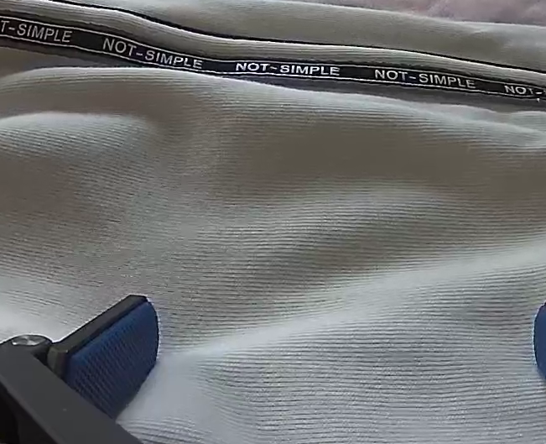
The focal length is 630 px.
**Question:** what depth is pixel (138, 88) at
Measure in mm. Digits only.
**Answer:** 218

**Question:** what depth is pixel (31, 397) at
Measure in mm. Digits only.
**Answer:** 85

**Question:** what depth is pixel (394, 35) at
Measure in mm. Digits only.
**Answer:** 254

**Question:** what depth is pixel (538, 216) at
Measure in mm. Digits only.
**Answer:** 186

